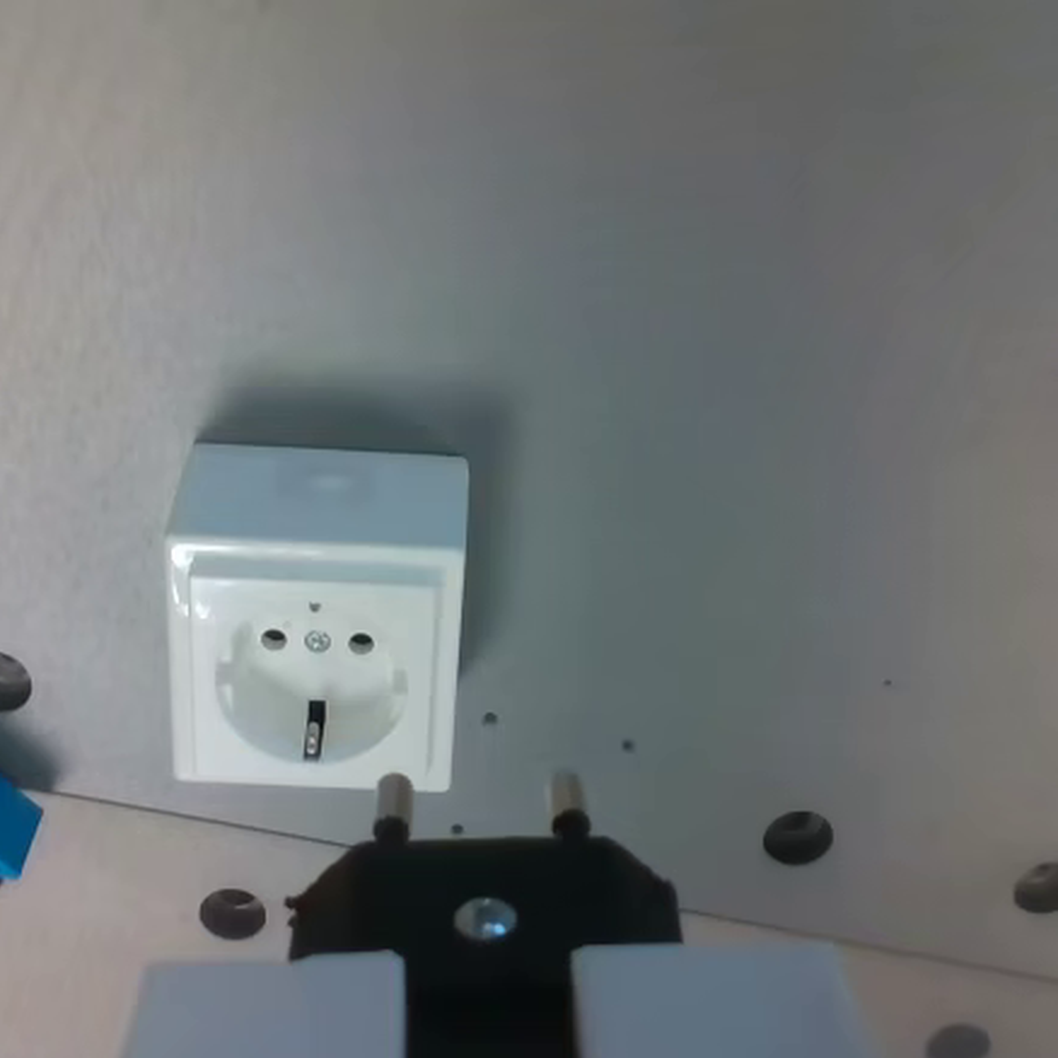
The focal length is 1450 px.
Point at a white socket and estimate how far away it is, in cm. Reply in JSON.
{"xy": [315, 561], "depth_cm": 27.2}
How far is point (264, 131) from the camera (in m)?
0.278
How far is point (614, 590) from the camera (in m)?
0.328
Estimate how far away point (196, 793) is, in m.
0.352
